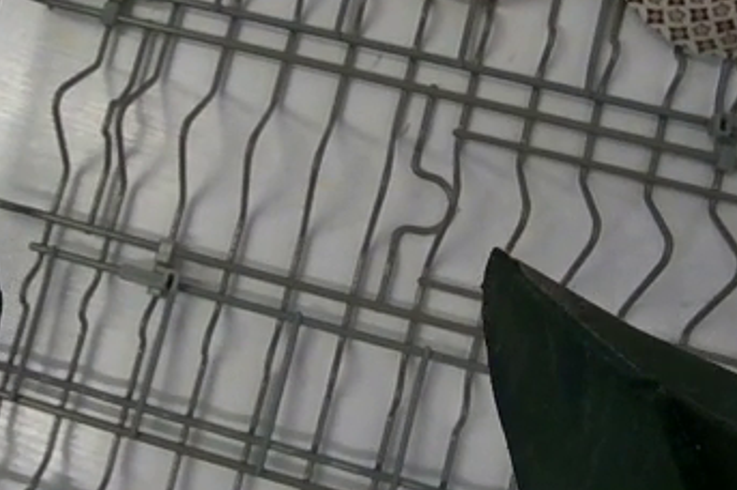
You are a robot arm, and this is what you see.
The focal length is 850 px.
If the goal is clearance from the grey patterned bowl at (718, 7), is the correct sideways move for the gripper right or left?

left

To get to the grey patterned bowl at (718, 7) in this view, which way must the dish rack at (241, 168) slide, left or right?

right

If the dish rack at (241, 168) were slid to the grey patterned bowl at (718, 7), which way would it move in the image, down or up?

up

